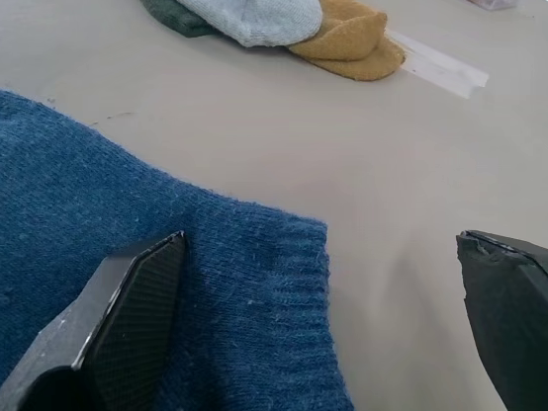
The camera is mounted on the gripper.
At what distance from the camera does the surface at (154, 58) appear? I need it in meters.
That's 0.178 m.

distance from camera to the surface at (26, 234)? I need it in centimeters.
Its depth is about 9.0 cm.

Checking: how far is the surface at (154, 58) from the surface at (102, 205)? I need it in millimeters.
Just about 103 mm.

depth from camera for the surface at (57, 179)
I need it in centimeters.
That's 10.0 cm.

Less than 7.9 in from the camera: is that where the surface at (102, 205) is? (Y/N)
Y.

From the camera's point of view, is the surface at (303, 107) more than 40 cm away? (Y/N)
N.

